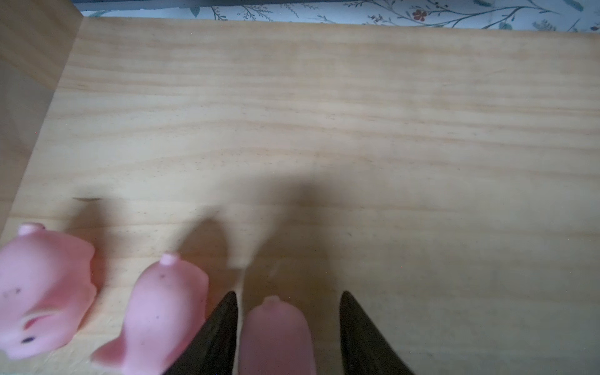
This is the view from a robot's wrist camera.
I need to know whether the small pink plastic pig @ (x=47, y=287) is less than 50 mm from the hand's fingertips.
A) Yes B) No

B

